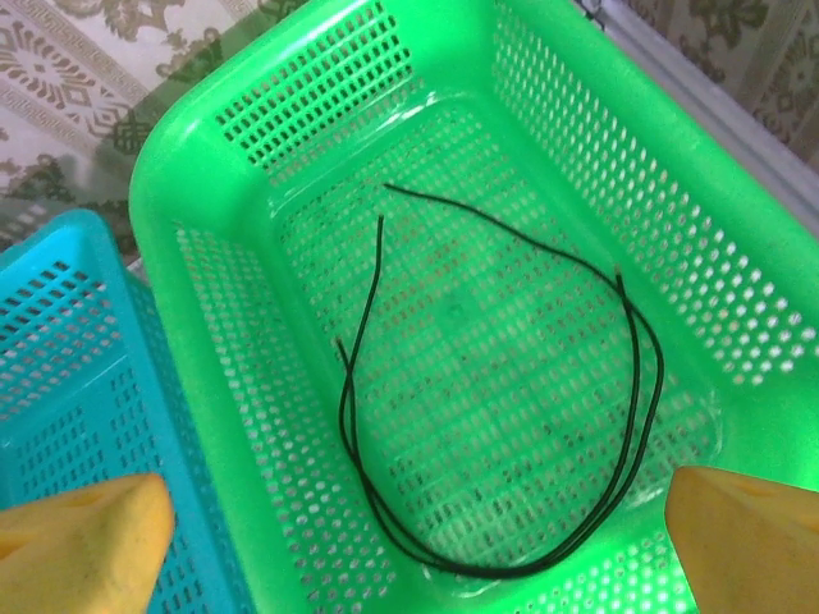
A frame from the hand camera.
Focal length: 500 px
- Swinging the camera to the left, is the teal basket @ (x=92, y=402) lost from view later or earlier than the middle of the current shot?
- later
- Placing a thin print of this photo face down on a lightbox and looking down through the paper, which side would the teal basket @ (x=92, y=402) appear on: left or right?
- right
